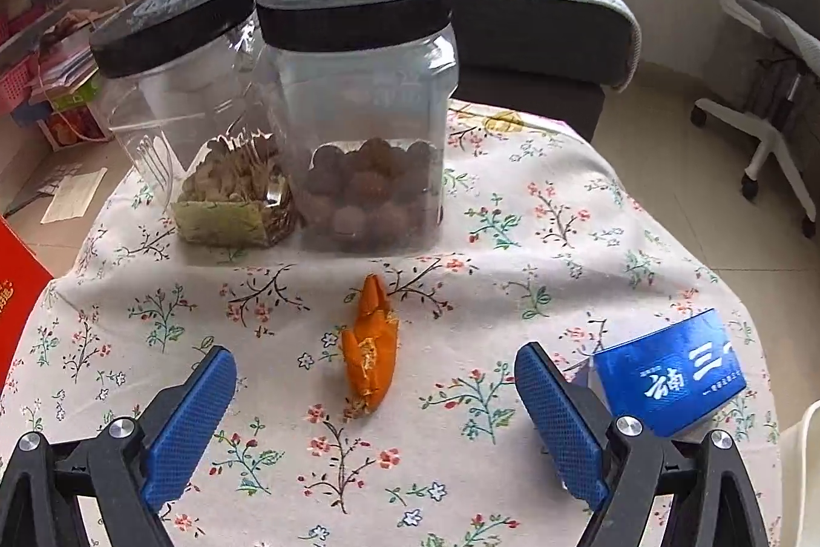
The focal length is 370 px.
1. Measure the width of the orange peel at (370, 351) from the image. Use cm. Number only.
2.9
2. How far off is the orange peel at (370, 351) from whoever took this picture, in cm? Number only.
17.6
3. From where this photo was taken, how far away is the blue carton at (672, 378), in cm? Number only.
13.2
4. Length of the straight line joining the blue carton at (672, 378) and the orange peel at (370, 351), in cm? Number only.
15.5
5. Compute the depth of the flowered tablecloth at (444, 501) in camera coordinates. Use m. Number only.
0.147
